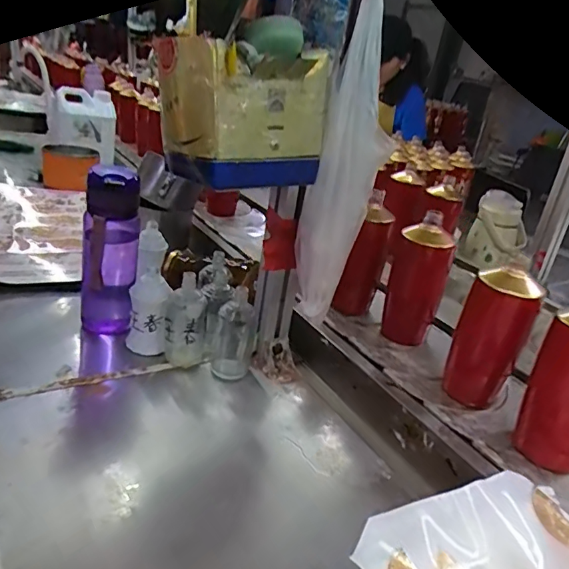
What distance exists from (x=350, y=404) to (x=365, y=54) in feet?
1.41

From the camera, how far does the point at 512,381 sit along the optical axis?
2.145 ft

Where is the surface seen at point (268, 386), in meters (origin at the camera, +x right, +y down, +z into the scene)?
(-0.021, 0.136, 0.644)

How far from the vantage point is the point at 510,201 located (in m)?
1.07

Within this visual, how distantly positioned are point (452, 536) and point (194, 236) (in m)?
0.77

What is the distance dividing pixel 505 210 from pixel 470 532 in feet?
2.73

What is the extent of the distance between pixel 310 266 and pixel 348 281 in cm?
28.1

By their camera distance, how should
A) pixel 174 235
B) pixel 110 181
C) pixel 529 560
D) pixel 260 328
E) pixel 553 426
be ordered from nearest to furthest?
1. pixel 529 560
2. pixel 553 426
3. pixel 110 181
4. pixel 260 328
5. pixel 174 235

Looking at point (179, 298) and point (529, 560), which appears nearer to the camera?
point (529, 560)

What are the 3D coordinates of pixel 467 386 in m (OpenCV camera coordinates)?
(0.236, 0.131, 0.625)

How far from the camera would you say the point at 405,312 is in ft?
2.38

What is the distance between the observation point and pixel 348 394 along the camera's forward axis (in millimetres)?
658

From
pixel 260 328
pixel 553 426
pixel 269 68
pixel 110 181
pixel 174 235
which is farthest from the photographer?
pixel 174 235

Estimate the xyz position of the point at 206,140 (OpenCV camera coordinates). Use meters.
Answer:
(-0.074, -0.138, 0.464)

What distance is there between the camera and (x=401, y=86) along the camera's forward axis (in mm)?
1896

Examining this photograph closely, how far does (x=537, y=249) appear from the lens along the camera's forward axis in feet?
3.31

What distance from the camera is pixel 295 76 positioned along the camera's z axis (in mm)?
480

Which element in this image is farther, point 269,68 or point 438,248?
point 438,248

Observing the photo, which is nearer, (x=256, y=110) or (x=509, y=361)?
(x=256, y=110)

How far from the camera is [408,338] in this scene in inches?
29.10

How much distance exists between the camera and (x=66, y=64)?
1.86m

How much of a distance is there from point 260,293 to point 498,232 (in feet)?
2.21

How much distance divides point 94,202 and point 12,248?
1.026 feet
